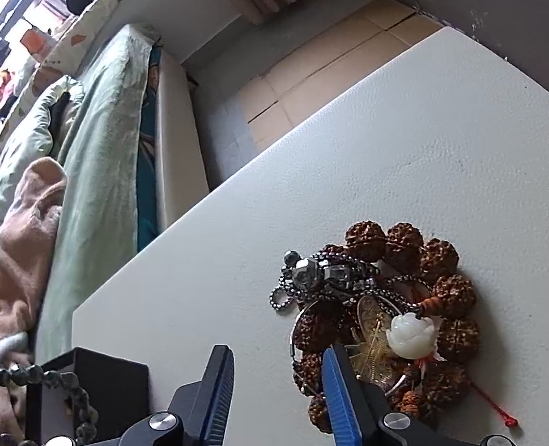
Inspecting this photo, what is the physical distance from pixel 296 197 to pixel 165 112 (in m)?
0.86

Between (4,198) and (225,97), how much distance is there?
87.7 cm

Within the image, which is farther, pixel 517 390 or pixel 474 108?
pixel 474 108

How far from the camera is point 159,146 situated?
31.25 inches

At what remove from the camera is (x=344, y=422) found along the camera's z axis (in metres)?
0.08

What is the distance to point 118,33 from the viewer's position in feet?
3.87

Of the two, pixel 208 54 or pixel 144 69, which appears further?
pixel 208 54

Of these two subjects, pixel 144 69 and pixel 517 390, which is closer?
pixel 517 390

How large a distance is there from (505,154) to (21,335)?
533 mm

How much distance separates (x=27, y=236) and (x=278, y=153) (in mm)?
428

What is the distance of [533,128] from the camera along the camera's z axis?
135 millimetres

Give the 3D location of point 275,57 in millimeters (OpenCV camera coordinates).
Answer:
(2, -633, 1225)

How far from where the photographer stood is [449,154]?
160 mm

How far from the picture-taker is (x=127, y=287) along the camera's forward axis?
27.9 cm

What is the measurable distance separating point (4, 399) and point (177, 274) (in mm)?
304

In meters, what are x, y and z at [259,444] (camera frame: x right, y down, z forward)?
(-0.007, 0.110, 0.149)

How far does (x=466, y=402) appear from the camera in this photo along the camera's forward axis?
0.353ft

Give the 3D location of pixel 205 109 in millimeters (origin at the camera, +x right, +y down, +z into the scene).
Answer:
(-271, -460, 1334)

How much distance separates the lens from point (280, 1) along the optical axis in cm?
129.4

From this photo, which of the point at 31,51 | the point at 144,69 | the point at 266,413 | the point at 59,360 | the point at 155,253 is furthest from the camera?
the point at 31,51

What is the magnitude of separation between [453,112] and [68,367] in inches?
11.46

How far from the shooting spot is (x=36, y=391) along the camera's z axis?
215mm

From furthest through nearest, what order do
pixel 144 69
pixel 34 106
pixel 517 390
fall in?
pixel 144 69 > pixel 34 106 > pixel 517 390
